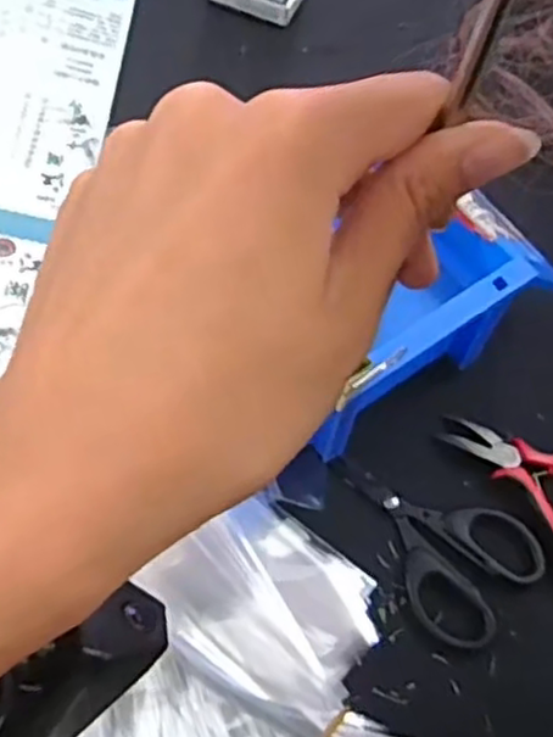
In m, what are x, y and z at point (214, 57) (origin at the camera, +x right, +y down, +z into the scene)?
(-0.040, -0.202, 0.545)

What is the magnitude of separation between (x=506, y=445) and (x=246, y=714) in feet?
0.585

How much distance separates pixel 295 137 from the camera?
174 mm

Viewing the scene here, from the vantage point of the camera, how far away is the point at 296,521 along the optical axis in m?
0.400

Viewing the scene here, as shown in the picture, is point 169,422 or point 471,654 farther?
point 471,654

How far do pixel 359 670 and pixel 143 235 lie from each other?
26.3cm

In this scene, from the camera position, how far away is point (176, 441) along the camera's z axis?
0.173m

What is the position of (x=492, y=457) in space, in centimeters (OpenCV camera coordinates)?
(10.7, 4.4, 41.5)

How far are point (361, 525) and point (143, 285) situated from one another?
255mm

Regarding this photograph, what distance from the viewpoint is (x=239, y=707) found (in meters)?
0.362

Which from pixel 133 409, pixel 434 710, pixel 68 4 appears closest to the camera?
pixel 133 409

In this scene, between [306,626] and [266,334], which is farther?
[306,626]

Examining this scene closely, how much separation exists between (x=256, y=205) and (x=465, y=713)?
0.935 feet

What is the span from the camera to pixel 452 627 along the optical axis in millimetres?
382

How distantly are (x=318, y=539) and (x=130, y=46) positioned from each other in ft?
1.135

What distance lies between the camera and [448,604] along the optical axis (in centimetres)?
38.6

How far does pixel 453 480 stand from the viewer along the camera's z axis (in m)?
0.415

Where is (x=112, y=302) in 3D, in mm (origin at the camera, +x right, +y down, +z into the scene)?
(-35, -14, 177)

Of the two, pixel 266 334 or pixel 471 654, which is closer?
pixel 266 334

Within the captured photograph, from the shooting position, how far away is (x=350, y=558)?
0.394 m

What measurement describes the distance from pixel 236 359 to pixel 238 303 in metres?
0.012

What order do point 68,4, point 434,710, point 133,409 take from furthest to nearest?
point 68,4 > point 434,710 > point 133,409

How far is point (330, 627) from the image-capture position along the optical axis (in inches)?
14.99
